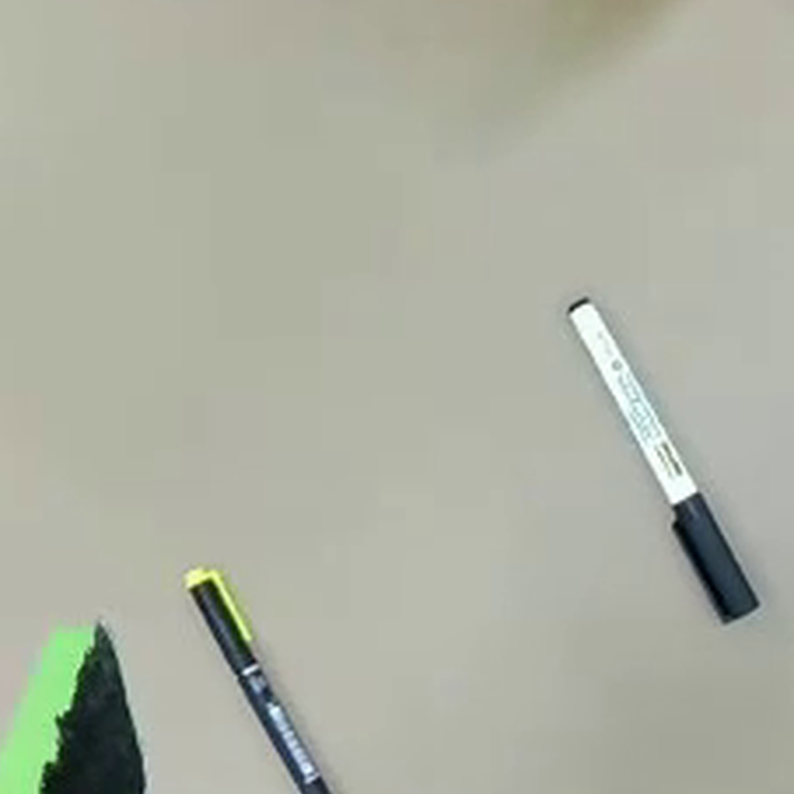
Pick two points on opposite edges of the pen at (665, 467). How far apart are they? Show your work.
True size ~ 13.7 cm
Edge pixels: (579, 302), (742, 615)
Size in pixels = sqrt((742 - 579)**2 + (615 - 302)**2) = 353 px
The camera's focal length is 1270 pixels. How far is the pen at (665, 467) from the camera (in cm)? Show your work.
Depth = focal length * true size / size in pixels = 1270 * 13.7 / 353 = 49.3 cm
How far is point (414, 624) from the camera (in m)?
0.49
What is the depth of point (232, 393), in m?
0.53
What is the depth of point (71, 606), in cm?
53.3
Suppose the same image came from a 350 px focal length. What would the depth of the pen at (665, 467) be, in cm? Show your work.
Depth = focal length * true size / size in pixels = 350 * 13.7 / 353 = 13.6 cm
